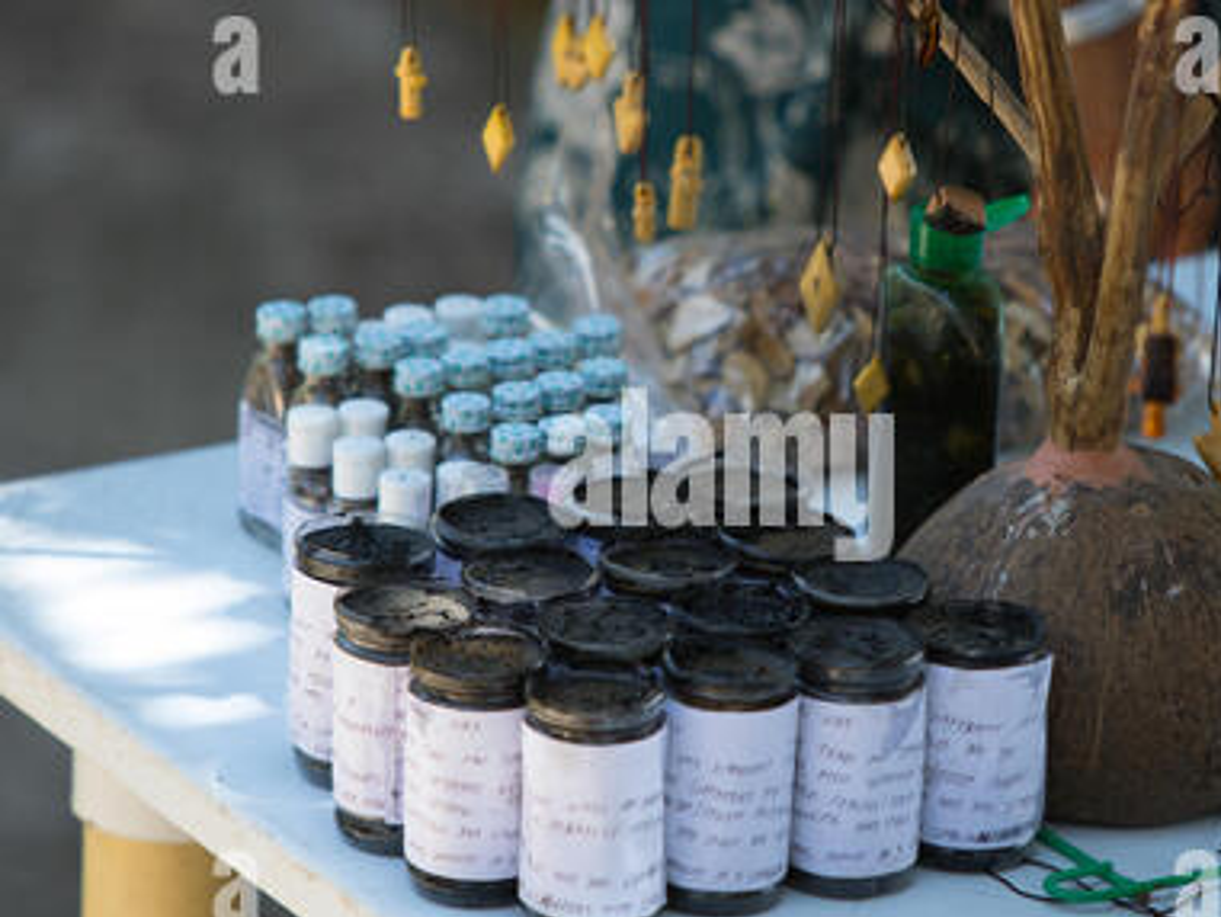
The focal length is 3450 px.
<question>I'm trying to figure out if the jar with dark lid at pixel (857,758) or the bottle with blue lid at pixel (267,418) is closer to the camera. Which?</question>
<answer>the jar with dark lid</answer>
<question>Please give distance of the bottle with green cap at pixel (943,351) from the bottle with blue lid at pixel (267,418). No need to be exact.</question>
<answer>26 centimeters</answer>
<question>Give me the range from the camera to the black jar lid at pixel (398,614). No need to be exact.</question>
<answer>104 centimeters</answer>
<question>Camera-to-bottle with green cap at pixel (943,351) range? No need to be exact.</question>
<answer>119 centimeters</answer>
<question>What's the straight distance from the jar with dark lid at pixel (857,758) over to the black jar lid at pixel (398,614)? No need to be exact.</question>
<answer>15 centimeters</answer>
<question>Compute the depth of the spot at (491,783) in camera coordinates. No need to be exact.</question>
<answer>100 centimeters</answer>
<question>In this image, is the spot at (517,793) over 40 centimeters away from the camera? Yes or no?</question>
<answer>yes</answer>
